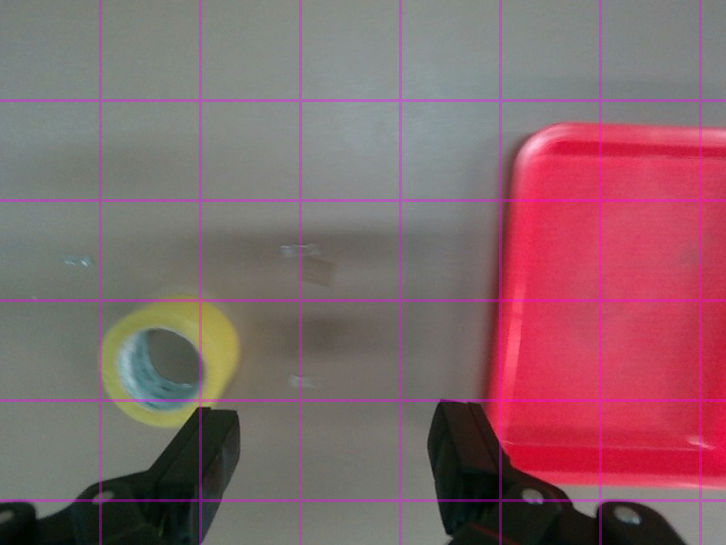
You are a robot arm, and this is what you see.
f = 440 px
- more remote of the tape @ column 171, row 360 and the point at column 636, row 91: The tape @ column 171, row 360
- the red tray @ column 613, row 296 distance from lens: 0.405 metres
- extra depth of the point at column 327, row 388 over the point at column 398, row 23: 0.075 metres
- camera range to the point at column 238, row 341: 0.421 metres
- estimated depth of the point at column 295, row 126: 0.376 metres
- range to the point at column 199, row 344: 0.366 metres
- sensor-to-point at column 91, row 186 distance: 0.389 metres
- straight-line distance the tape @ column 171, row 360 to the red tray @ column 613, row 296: 0.425 metres
